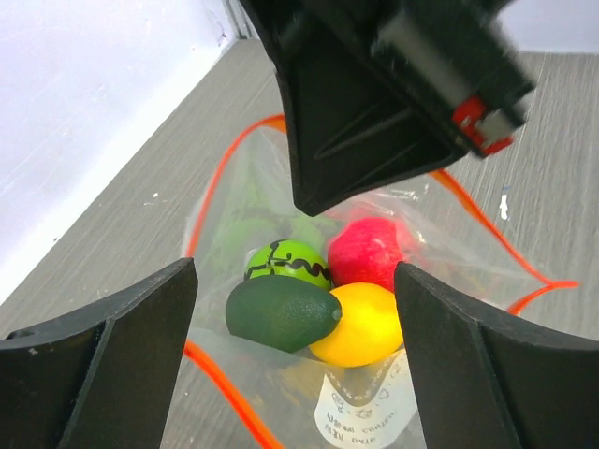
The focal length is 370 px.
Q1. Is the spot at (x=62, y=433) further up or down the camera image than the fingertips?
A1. down

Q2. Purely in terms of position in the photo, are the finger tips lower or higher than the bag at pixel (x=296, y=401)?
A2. higher

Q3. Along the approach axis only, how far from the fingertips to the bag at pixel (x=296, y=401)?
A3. approx. 5 mm

